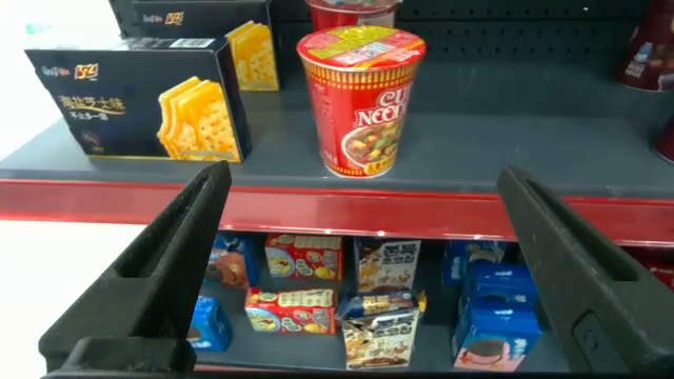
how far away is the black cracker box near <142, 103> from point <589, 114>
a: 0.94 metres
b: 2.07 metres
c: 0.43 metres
c
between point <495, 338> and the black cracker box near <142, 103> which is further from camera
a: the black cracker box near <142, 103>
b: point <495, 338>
b
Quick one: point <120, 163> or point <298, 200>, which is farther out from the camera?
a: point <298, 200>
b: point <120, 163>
b
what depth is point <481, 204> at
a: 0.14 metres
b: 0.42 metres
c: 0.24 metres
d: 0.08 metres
c
